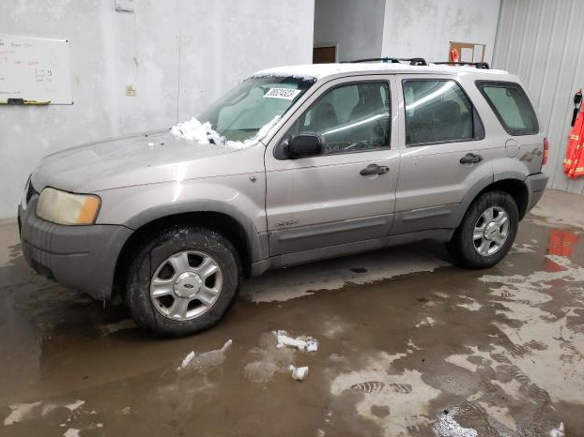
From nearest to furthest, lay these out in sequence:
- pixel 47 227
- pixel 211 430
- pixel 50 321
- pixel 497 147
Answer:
pixel 211 430 < pixel 47 227 < pixel 50 321 < pixel 497 147

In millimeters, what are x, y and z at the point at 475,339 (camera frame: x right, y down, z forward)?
(1294, 850, 3338)

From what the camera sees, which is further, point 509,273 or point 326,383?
point 509,273

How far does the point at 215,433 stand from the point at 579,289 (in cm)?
351

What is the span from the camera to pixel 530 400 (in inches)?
106

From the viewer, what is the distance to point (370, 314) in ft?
12.0

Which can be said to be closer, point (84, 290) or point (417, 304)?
point (84, 290)

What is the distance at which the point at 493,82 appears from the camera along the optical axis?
14.1ft

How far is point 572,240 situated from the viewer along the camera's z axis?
223 inches

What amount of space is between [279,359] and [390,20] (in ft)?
22.4

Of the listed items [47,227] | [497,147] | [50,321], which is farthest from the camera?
[497,147]

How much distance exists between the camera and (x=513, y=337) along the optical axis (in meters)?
3.38

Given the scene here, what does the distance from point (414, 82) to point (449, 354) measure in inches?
84.6

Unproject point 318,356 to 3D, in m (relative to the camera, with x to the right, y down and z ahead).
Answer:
(0.17, 0.90, 3.06)

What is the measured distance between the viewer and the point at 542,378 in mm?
2909

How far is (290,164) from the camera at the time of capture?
3.30 metres

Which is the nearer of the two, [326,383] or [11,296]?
[326,383]

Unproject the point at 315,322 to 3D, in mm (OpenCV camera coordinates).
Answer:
(170, 768, 3506)

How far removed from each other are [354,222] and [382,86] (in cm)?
110

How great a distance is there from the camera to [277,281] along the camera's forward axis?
13.8 feet

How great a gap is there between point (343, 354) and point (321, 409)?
1.84 ft

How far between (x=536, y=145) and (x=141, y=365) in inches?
154

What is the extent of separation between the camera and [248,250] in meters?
3.33
